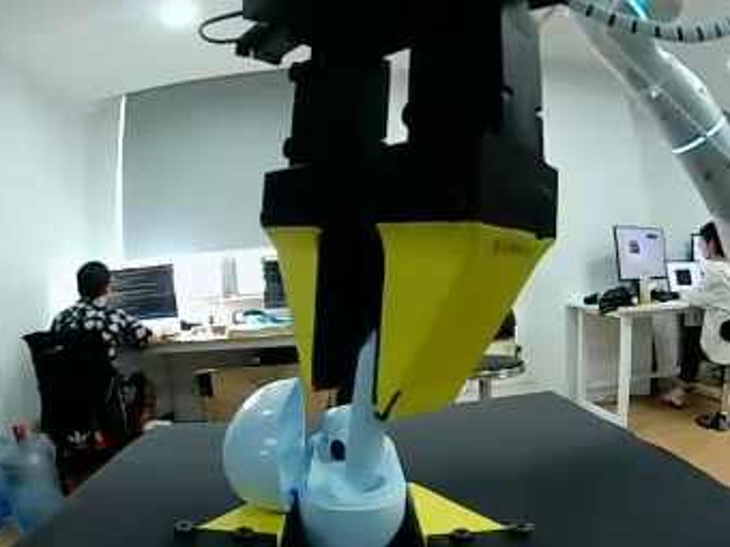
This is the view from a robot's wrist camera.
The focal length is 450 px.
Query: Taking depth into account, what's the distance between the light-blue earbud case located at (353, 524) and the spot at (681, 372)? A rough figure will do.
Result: 317 cm.
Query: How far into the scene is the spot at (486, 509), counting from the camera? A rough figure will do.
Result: 35 cm.
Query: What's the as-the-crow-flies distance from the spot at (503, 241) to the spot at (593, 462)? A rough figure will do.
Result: 46 cm.
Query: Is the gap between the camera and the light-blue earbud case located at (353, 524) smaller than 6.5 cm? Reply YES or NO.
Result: NO.
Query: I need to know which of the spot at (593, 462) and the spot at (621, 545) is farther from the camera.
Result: The spot at (593, 462).
